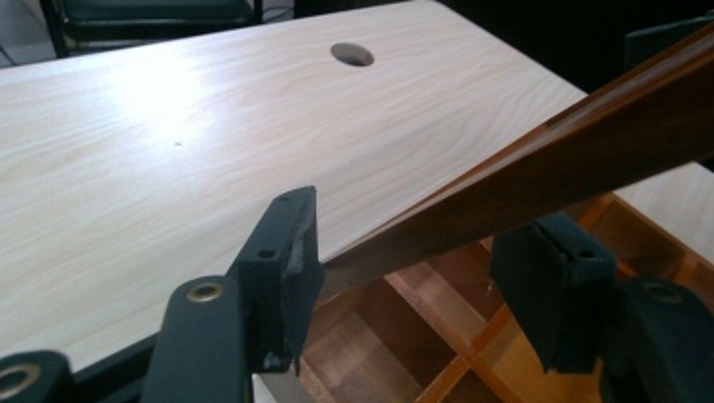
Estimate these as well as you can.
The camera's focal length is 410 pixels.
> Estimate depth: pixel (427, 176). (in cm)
34.2cm
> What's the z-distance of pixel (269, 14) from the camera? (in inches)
63.6in
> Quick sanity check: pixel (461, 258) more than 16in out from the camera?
nope
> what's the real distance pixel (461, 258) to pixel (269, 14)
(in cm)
161.2cm
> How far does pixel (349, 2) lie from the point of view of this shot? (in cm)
139.4cm
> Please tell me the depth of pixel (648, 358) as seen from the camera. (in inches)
2.1in
